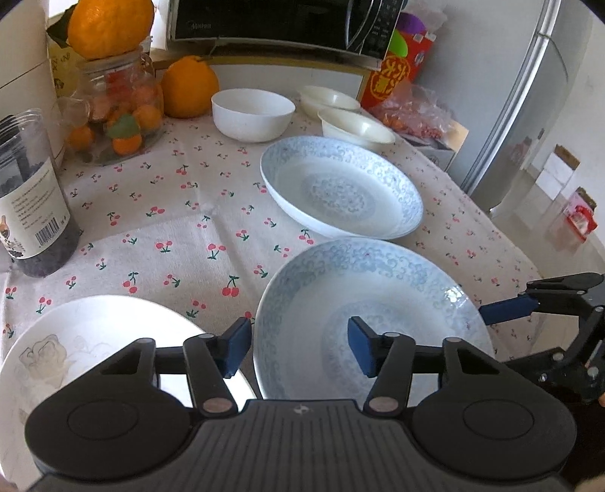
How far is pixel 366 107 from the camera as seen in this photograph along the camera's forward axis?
772mm

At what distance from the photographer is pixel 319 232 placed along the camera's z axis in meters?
0.230

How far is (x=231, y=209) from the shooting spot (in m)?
0.249

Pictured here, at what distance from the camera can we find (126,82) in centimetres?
22.4

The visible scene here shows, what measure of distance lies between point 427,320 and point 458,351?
0.428 ft

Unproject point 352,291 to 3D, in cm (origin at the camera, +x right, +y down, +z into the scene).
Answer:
(4.0, 2.6, 20.9)

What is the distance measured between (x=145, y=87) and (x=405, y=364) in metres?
0.365

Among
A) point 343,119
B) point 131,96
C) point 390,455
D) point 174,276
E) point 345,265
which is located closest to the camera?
point 390,455

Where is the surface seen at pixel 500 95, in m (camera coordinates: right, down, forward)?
(0.608, -0.490, 0.584)

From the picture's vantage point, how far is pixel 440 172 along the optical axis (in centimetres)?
41.4

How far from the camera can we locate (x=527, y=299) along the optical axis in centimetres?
17.8

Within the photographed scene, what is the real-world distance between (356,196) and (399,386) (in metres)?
0.252

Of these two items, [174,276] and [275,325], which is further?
[174,276]

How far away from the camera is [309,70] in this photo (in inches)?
19.50

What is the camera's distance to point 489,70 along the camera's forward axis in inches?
22.60

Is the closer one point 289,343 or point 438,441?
point 438,441

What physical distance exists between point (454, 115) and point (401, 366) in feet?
3.193

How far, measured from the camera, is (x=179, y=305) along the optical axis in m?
0.177

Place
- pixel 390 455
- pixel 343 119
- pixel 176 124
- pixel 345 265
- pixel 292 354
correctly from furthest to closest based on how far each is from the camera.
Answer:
1. pixel 343 119
2. pixel 176 124
3. pixel 345 265
4. pixel 292 354
5. pixel 390 455

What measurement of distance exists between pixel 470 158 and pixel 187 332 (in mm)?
953

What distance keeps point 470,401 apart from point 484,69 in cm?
97.4

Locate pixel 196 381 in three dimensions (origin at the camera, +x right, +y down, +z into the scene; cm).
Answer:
(-2.8, 3.4, 6.8)
